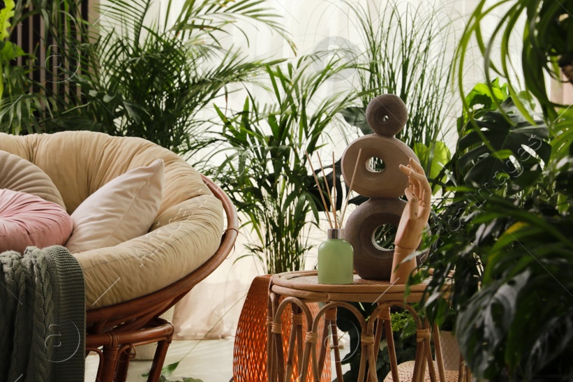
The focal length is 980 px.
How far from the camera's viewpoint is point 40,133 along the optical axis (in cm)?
314

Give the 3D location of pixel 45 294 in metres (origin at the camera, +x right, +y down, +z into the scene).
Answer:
(-0.53, 0.23, 2.13)

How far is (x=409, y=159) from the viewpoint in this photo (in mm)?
1967

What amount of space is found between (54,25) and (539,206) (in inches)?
117

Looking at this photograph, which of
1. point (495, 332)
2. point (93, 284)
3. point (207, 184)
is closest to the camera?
point (495, 332)

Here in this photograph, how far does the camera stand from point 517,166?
2.00 metres

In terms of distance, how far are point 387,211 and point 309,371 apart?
0.69 meters

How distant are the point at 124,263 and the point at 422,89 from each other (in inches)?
68.8

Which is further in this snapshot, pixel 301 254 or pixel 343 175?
pixel 301 254

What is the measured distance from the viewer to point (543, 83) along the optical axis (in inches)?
44.2

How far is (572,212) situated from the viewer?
116cm

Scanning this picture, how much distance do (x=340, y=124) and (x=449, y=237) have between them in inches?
105

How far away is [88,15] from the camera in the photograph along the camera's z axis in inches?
175

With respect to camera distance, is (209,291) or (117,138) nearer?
(117,138)

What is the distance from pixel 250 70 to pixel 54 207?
137 cm

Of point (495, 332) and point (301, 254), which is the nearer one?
point (495, 332)

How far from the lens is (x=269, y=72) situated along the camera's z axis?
3425 millimetres

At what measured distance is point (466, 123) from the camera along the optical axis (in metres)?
2.05

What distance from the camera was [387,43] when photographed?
407 cm

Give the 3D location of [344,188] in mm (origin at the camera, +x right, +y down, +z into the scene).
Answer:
(213, -8, 3694)

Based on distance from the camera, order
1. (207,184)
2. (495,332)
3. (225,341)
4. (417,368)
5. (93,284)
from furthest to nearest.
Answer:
(225,341) > (207,184) > (93,284) > (417,368) > (495,332)

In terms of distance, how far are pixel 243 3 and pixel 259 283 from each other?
1.61 meters

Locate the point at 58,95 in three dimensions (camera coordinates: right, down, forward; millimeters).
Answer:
(-1019, -429, 4351)
